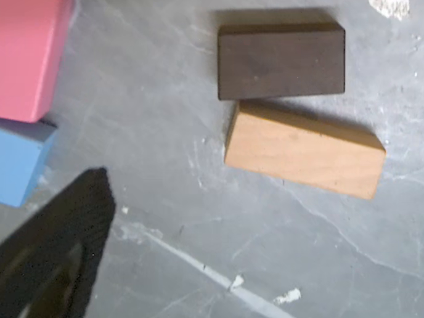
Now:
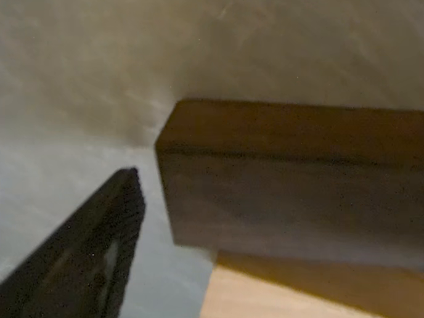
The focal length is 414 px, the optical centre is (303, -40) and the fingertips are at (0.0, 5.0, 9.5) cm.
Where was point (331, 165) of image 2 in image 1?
[300, 33]
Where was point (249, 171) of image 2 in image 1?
[262, 41]
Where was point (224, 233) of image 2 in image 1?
[246, 85]
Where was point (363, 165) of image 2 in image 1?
[313, 32]
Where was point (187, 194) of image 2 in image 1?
[231, 61]
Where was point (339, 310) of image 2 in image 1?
[303, 133]
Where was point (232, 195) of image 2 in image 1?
[253, 58]
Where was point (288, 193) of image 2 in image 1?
[280, 53]
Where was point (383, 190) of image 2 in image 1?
[323, 45]
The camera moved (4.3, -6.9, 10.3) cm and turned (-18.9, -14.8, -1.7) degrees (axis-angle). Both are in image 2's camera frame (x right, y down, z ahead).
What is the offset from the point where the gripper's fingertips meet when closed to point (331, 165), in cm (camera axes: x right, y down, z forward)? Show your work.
Same point in image 1: (300, 33)
Lens distortion: small
Corrected for the turn = (300, 33) rotated by (18.9, 14.8, 1.7) degrees = (410, -104)
Shift in y = -104 - 165 = -269 px
Pixels from centre = -104 - (-40) = -64 px
Depth = (focal length · move down - pixels from centre · move ahead) / shift = (414 · (-6.9) - (-64) · 10.3) / (-269) = (-2856.6 - (-659.2)) / (-269) = -2197.4 / (-269) = 8.2 cm
Right of the camera ≈ 0.5 cm
Down from the camera ≈ 3.8 cm
Offset = (right, down, depth) - fingertips = (0.5, 3.8, 8.2) - (0.0, 5.0, 9.5) = (0.5, -1.2, -1.3) cm
Between the fingers? maybe
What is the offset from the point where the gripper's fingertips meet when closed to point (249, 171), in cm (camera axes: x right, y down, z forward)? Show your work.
Same point in image 1: (262, 41)
Lens distortion: small
Corrected for the turn = (262, 41) rotated by (18.9, 14.8, 1.7) degrees = (370, -97)
Shift in y = -97 - 171 = -268 px
Pixels from centre = -97 - (-40) = -57 px
Depth = (focal length · move down - pixels from centre · move ahead) / shift = (414 · (-6.9) - (-57) · 10.3) / (-268) = (-2856.6 - (-587.1)) / (-268) = -2269.5 / (-268) = 8.5 cm
Right of the camera ≈ -1.1 cm
Down from the camera ≈ 4.0 cm
Offset = (right, down, depth) - fingertips = (-1.1, 4.0, 8.5) - (0.0, 5.0, 9.5) = (-1.1, -1.0, -1.0) cm
Between the fingers? maybe
